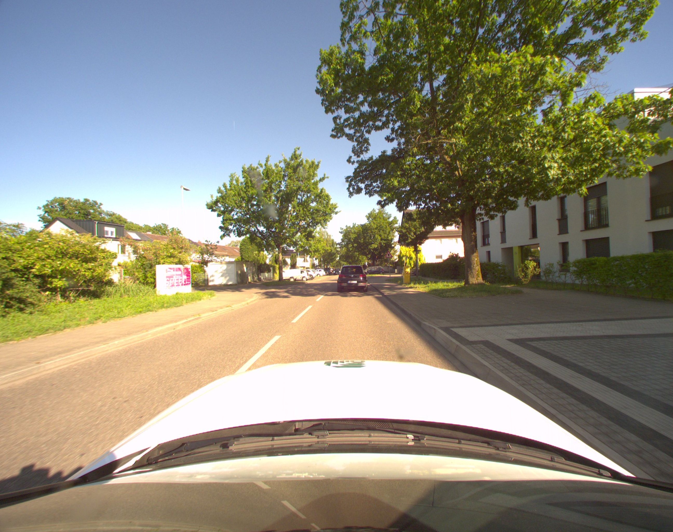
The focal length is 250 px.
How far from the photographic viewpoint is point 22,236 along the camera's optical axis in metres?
8.91

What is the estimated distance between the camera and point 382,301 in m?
10.6

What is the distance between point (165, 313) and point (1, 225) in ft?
15.0

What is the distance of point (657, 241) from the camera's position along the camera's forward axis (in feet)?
36.7

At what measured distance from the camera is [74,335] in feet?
18.7

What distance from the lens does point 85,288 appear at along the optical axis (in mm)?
10685

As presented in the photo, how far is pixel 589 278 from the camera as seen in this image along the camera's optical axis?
30.9 ft

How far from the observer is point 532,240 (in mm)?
18166

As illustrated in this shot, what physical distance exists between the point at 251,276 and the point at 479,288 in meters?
25.1

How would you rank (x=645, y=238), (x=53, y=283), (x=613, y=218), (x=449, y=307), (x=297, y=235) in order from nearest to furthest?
(x=449, y=307)
(x=53, y=283)
(x=645, y=238)
(x=613, y=218)
(x=297, y=235)

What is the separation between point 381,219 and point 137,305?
169ft

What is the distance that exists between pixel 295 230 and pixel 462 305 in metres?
20.5

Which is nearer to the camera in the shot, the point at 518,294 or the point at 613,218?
the point at 518,294

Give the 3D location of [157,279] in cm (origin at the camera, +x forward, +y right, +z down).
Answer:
(1306, -954, 74)

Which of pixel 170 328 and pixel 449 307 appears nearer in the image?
pixel 170 328

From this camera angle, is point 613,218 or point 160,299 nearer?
point 160,299

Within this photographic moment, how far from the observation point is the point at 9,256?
22.4ft

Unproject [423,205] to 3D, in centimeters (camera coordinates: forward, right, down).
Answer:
(1440, 472, -332)

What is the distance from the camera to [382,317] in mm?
7366

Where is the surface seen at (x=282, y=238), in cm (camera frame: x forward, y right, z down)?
(2509, -588, -260)

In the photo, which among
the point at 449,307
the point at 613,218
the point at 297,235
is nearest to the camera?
the point at 449,307

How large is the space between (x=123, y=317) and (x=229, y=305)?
125 inches

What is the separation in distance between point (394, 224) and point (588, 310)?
54391 mm
